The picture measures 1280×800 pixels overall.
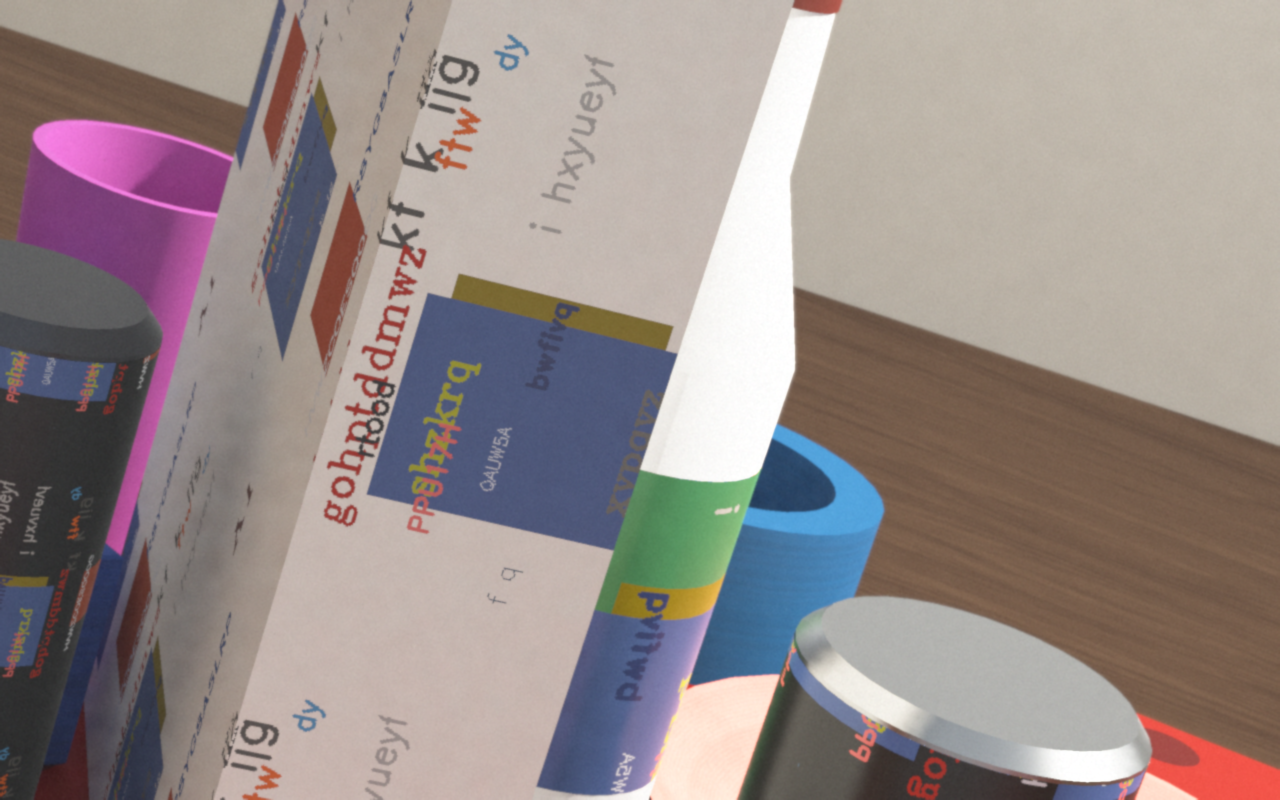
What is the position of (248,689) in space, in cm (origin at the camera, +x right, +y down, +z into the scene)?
(-6.8, 5.0, 61.0)

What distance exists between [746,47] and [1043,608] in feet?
9.66

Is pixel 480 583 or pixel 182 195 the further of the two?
pixel 182 195

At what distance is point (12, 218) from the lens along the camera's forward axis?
3.66m

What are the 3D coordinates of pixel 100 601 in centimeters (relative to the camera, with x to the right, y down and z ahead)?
(-11.8, 4.4, 76.8)

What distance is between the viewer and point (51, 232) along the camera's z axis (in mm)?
844

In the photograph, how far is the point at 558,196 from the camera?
58.8 centimetres

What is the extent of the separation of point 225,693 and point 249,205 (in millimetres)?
147

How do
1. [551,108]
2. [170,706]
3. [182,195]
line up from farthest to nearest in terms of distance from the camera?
[182,195] > [170,706] > [551,108]

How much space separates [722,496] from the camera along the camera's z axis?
739mm

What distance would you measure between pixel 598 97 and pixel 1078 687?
18.5cm

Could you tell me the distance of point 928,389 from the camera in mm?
4122

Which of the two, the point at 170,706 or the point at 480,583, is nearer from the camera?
the point at 480,583

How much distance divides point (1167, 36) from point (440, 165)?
375.1 cm

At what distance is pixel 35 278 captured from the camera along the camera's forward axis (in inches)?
26.06

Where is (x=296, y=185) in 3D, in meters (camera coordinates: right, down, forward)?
(-0.067, -0.042, 0.686)

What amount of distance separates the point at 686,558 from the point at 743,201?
7.7 centimetres

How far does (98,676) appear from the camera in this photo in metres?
0.80

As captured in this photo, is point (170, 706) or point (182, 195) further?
point (182, 195)

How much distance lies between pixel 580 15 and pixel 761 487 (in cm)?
44.7

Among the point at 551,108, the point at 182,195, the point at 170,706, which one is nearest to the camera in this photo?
the point at 551,108

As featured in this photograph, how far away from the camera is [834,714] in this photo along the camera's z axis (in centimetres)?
66.8

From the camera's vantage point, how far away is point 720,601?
93.6 cm
